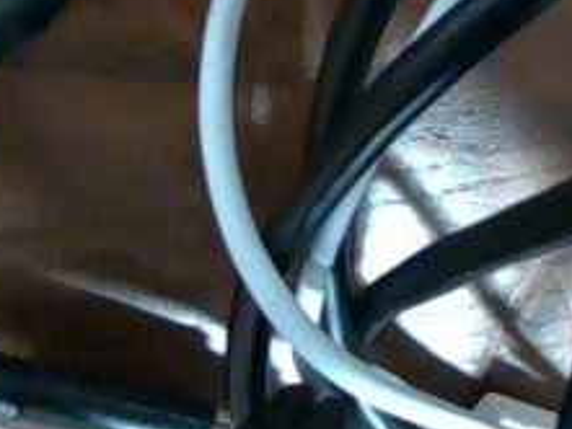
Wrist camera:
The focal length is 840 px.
pixel (262, 350) observed depth: 104 mm
greater camera distance (pixel (348, 363), pixel (260, 381)): pixel (260, 381)
lens-to-pixel (324, 171) distance: 75 mm
pixel (319, 251) depth estimate: 83 mm
